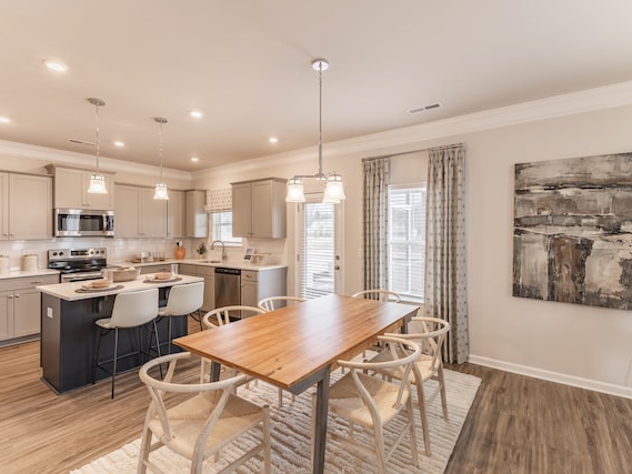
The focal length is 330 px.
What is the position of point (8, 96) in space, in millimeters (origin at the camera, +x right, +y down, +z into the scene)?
(-2838, -1302, 3105)

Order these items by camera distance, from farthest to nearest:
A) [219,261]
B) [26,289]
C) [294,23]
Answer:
[219,261], [26,289], [294,23]

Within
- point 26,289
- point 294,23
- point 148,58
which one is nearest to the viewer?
point 294,23

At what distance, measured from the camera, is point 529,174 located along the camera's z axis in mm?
3280

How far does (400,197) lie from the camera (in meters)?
4.20

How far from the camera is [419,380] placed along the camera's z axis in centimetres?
214

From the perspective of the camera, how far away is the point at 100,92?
9.94 feet

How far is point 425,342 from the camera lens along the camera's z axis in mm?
3725

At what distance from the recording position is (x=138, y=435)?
2433mm

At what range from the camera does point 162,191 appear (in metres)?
3.56

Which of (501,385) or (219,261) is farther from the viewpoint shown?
(219,261)

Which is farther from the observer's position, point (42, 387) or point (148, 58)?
point (42, 387)

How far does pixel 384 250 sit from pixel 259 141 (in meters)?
2.32

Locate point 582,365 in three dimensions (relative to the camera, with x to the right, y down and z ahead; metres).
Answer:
(2.52, 1.22, 3.08)

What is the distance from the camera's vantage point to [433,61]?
249cm

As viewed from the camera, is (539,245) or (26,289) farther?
(26,289)

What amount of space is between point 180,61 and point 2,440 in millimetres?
3013

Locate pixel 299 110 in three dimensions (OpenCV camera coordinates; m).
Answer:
(-0.17, -1.34, 3.49)

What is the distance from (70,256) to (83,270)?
459 millimetres

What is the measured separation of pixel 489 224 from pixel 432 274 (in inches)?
32.2

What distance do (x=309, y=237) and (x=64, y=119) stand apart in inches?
129

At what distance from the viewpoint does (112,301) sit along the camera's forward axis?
341cm

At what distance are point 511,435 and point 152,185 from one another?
642cm
